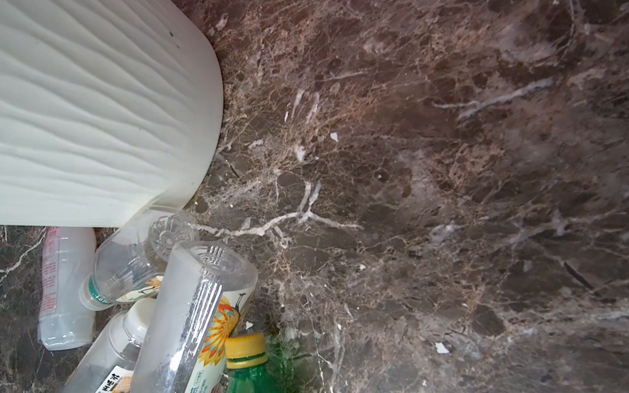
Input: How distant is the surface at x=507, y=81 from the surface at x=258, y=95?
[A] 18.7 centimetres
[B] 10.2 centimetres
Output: A
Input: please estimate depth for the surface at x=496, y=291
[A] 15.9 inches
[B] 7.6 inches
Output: B
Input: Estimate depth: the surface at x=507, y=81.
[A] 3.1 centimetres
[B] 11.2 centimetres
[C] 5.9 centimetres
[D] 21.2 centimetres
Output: D
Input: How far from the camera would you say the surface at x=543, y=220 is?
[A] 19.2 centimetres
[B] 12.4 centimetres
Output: A
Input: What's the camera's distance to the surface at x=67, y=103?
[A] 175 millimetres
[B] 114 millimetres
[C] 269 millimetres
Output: A
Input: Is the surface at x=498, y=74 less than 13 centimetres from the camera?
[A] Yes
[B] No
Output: B
